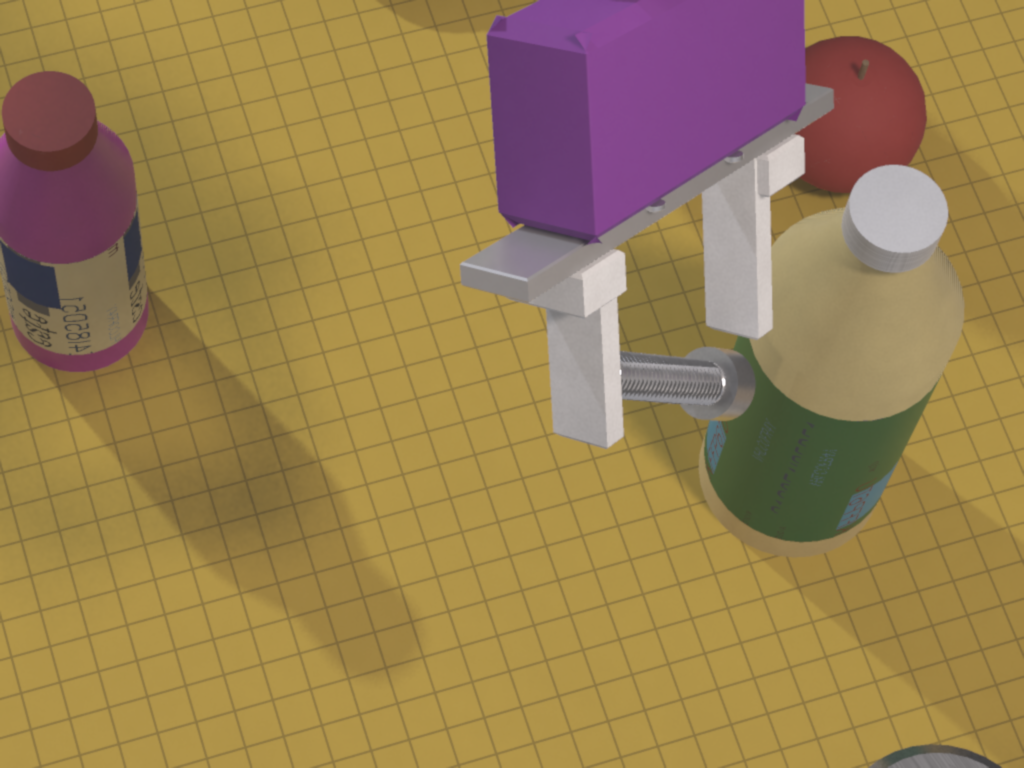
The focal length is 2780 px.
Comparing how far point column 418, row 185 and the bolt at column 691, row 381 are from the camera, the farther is point column 418, row 185.
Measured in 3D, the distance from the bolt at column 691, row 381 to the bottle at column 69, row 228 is 30 centimetres.
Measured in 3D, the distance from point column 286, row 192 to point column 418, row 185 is 5 centimetres.
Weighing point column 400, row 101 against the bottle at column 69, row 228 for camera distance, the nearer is the bottle at column 69, row 228.
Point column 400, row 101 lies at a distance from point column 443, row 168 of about 3 centimetres.
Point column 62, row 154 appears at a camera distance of 89 centimetres.
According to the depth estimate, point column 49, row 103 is 90 centimetres from the camera.
